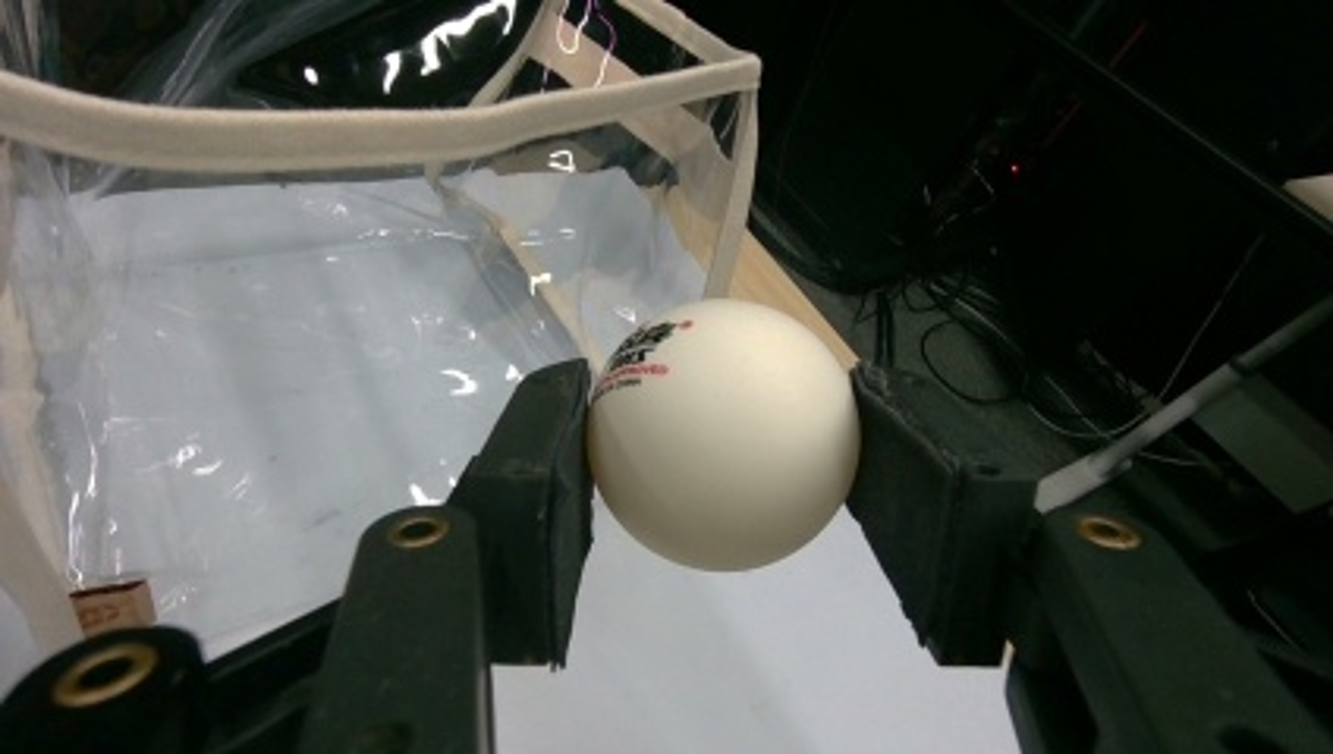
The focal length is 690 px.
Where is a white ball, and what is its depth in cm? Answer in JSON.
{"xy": [724, 428], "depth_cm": 8.6}
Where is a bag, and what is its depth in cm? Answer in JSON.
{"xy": [297, 271], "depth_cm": 37.3}
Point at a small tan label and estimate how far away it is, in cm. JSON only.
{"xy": [114, 604], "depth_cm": 20.5}
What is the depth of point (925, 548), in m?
0.08
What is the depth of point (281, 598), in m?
0.27
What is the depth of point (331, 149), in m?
0.12
